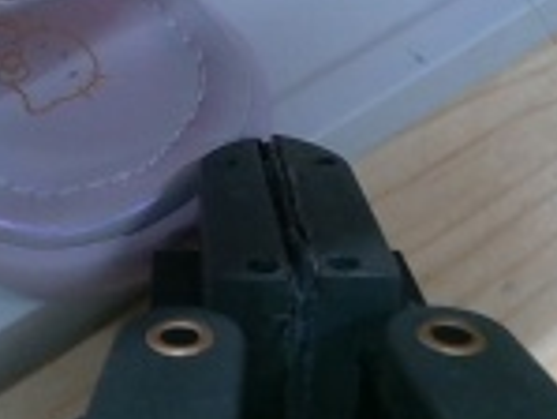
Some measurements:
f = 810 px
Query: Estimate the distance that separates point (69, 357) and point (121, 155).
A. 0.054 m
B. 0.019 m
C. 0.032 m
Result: C.
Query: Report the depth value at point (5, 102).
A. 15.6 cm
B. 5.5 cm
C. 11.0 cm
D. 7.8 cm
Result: C.
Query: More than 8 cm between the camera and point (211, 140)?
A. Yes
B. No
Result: A.
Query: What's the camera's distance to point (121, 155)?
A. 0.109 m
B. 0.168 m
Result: A.
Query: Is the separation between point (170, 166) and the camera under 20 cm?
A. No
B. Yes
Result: B.
